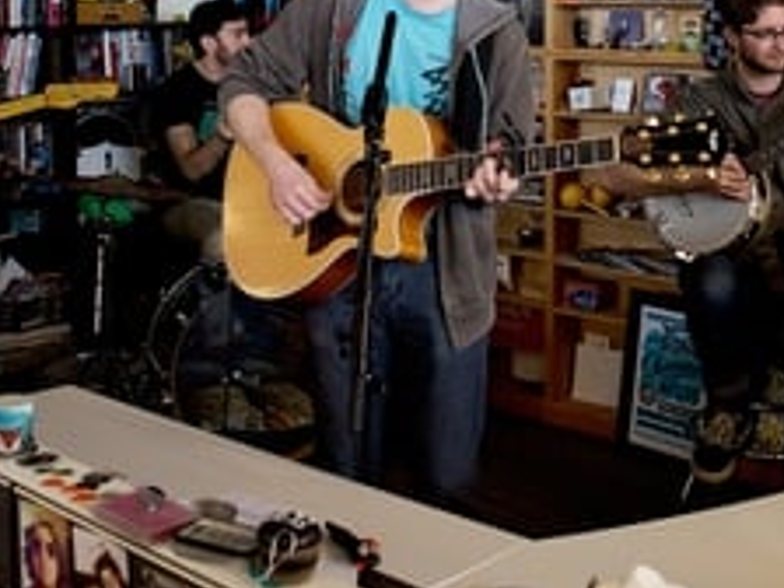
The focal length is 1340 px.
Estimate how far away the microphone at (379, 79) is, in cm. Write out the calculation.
Edges: (394, 11), (367, 135)
Physical span across the line of sight ≈ 18.7 cm
Span in the image = √((394 − 367)² + (135 − 11)²) = 127 px
Distance from the camera = focal length × physical span / span in the image = 1340 × 18.7 / 127 = 197.3 cm
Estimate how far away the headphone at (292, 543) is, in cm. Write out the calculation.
Edges: (253, 549), (322, 549)
Physical span across the line of sight ≈ 5.2 cm
Span in the image = 322 − 253 = 69 px
Distance from the camera = focal length × physical span / span in the image = 1340 × 5.2 / 69 = 101.0 cm
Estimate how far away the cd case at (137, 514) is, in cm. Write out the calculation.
Edges: (100, 496), (181, 529)
Physical span across the line of sight ≈ 7.1 cm
Span in the image = √((181 − 100)² + (529 − 496)²) = 87 px
Distance from the camera = focal length × physical span / span in the image = 1340 × 7.1 / 87 = 109.4 cm
